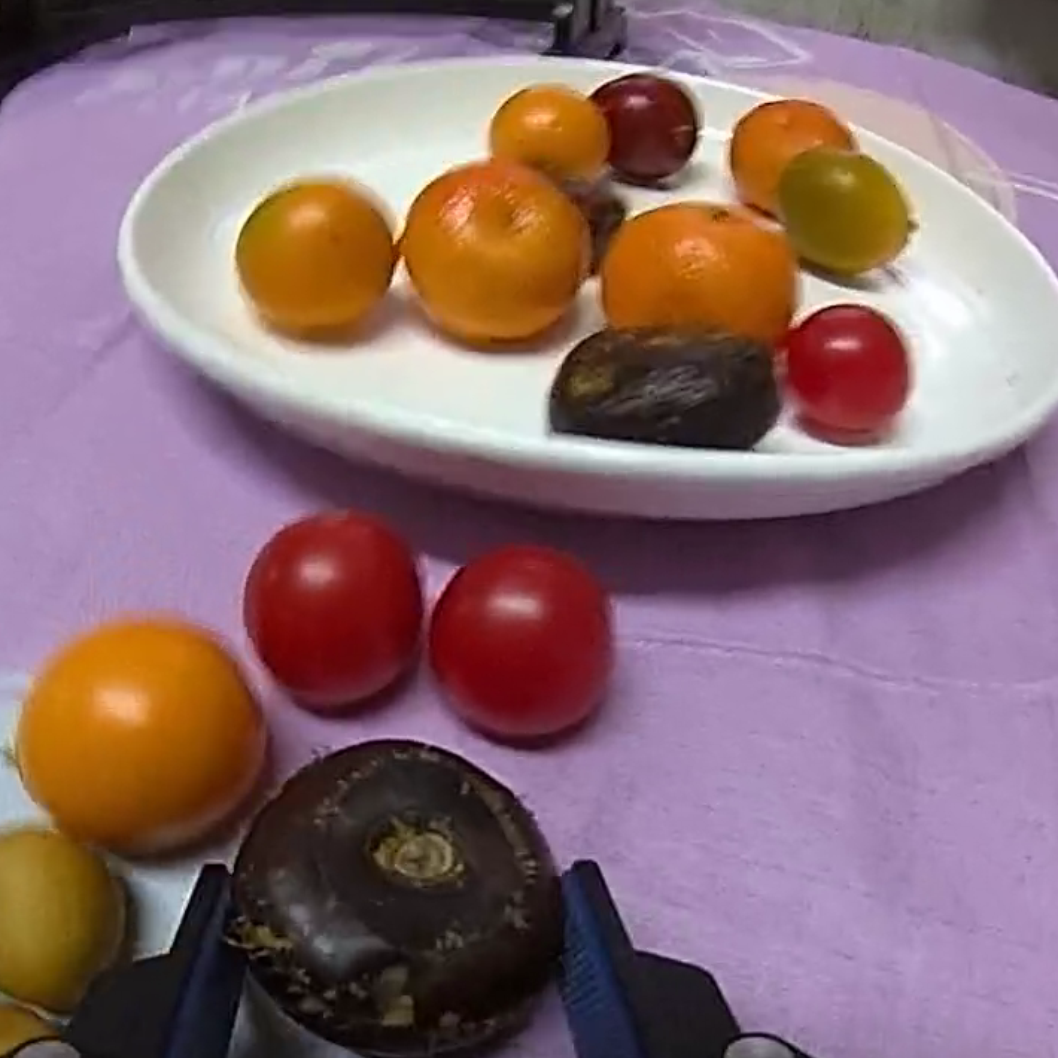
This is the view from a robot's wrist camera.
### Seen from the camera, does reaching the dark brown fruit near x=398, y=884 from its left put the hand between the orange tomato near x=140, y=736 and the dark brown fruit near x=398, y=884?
yes

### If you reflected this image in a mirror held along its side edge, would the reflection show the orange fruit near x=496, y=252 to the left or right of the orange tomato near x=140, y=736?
left

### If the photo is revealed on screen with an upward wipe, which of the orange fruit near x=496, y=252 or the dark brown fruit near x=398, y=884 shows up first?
the dark brown fruit

